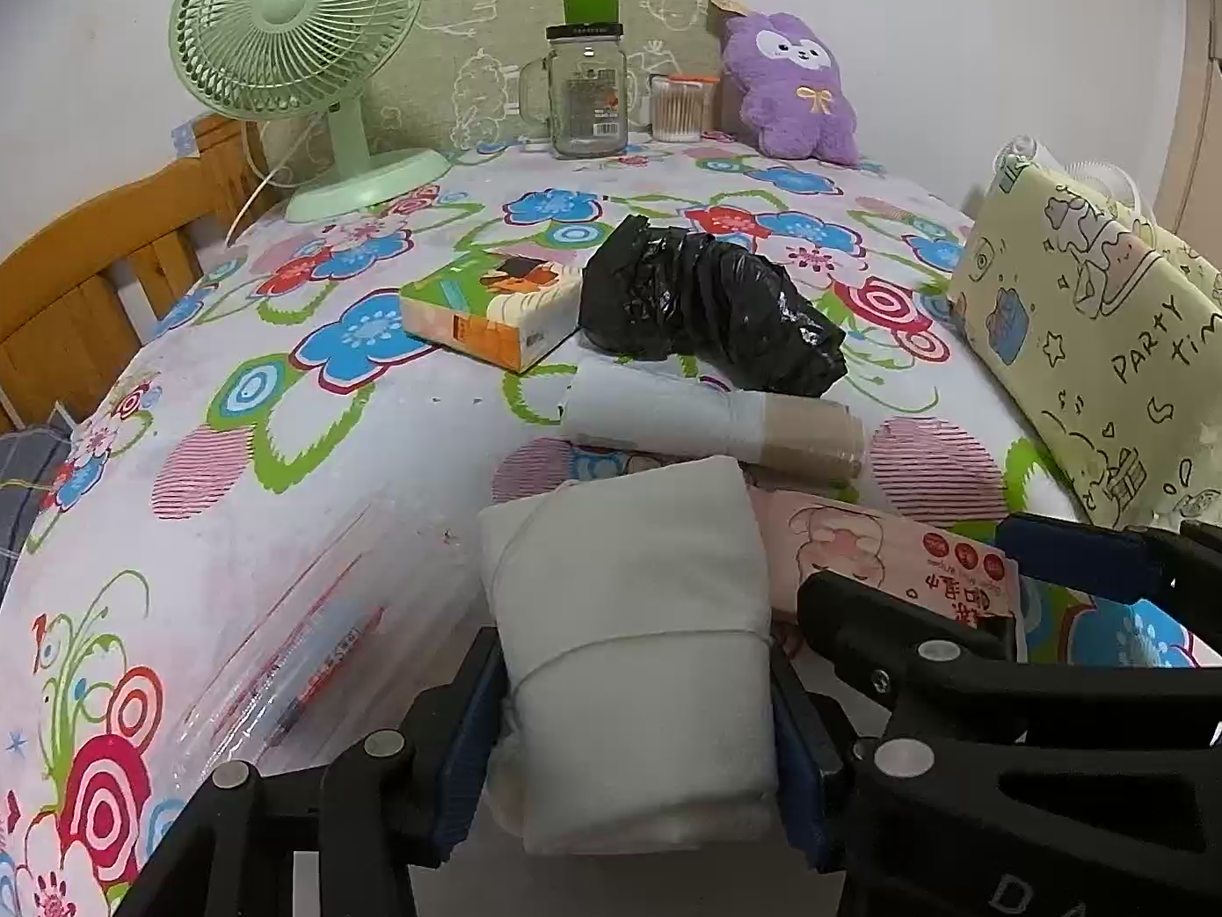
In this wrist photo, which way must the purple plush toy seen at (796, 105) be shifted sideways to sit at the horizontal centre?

left

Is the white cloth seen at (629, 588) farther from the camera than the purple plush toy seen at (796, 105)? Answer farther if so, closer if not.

closer

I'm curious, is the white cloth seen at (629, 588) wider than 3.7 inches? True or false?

false

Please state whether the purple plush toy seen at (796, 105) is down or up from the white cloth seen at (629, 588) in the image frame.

up

